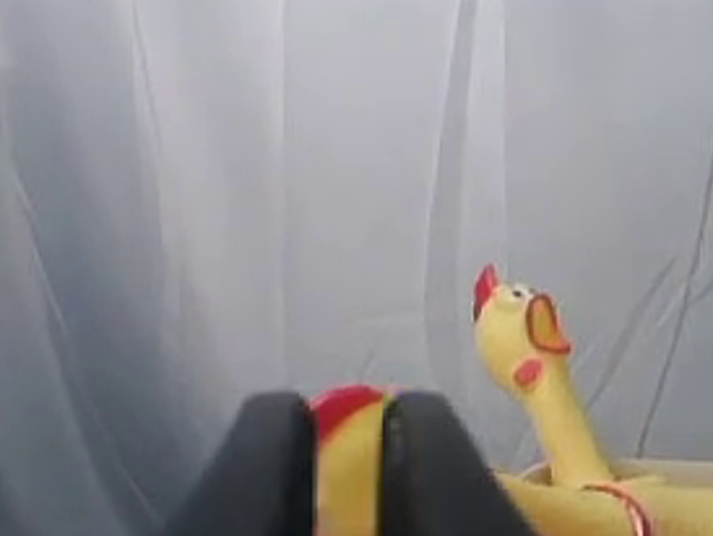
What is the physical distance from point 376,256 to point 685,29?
25.4 centimetres

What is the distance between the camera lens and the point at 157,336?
3.019 ft

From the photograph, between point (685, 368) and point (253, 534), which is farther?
point (685, 368)

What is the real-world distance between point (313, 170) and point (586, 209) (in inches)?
7.28

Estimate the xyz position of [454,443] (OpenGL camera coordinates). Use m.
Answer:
(0.008, -0.014, -0.107)

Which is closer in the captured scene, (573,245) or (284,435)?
(284,435)

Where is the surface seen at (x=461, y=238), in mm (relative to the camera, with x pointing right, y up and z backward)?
(71, 20, -867)

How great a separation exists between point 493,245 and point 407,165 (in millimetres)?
80

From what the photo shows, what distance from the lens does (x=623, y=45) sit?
0.84 m

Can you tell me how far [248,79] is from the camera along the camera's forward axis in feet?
2.77

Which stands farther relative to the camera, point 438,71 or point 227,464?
point 438,71

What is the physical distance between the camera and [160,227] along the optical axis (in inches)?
34.90

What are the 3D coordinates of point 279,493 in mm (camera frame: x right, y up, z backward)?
(-6, -17, -97)

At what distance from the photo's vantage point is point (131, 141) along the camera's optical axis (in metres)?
0.88

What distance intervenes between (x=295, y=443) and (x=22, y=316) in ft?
2.96

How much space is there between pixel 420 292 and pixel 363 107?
0.13 meters

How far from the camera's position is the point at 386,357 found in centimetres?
89.0

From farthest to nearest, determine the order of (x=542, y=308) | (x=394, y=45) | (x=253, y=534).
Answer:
(x=394, y=45) → (x=542, y=308) → (x=253, y=534)

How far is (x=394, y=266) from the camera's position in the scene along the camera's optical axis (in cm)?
87.3

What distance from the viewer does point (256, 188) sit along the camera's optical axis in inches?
34.05

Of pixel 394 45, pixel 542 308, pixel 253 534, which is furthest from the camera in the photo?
pixel 394 45

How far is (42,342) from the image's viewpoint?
0.97 m

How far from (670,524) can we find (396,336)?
0.39 m
